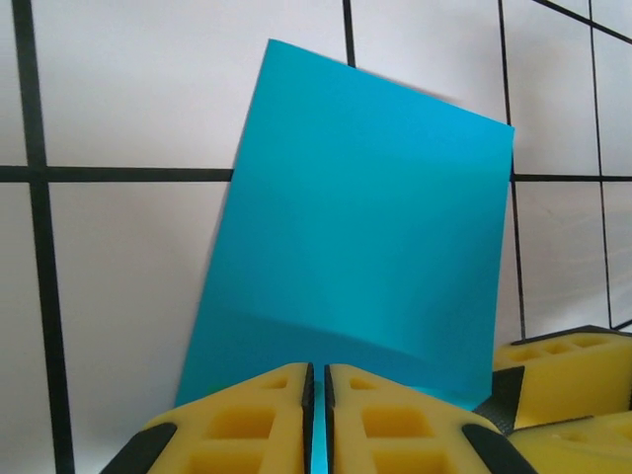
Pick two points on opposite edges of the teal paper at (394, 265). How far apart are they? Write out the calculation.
Actual size ≈ 9.6 cm
Endpoints: (223, 221), (496, 291)
Apparent size = sqrt((496 - 223)^2 + (291 - 221)^2) = 282 px
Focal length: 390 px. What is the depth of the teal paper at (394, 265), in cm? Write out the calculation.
Depth = focal length * actual size / apparent size = 390 * 9.6 / 282 = 13.3 cm
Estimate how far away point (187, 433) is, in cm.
6.2
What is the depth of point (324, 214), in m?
0.13
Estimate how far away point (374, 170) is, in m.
0.14
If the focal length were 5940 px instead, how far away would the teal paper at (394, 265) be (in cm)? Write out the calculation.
Depth = focal length * actual size / apparent size = 5940 * 9.6 / 282 = 202.2 cm
